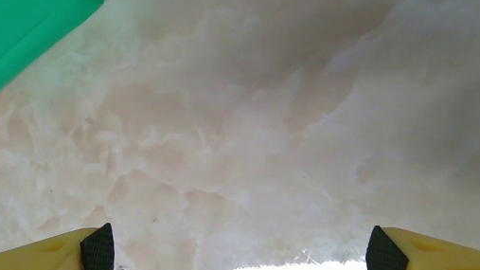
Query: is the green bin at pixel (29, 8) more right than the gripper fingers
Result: no
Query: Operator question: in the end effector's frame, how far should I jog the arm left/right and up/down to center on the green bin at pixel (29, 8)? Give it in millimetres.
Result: 73 mm to the left, 47 mm up
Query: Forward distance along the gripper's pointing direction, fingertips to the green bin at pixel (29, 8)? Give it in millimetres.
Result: 64 mm
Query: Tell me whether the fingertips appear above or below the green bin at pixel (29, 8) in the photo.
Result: below
